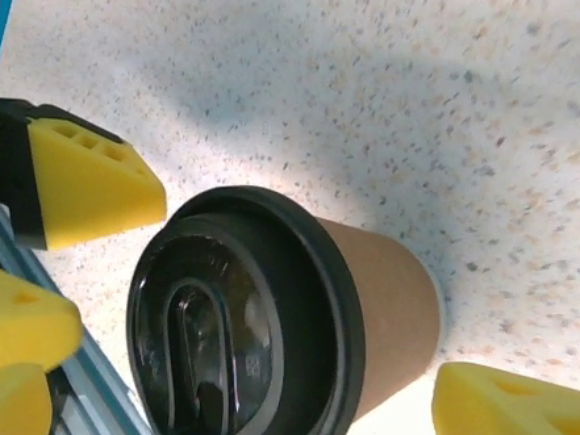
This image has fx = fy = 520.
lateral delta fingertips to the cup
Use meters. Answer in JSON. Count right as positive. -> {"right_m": 0.010}
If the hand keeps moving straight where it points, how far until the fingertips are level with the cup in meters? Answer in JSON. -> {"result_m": 0.032}
